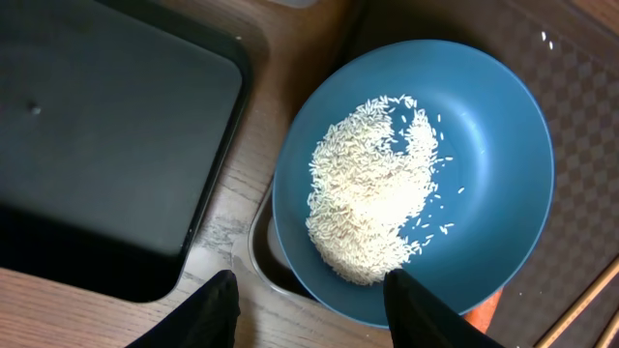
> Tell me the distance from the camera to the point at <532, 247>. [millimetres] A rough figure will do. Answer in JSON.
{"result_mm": 229}
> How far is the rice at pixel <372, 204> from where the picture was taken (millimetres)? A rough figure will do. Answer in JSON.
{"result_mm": 251}
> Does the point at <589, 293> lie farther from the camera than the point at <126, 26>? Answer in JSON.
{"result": true}
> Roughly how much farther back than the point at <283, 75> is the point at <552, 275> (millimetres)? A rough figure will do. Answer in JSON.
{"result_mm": 64}
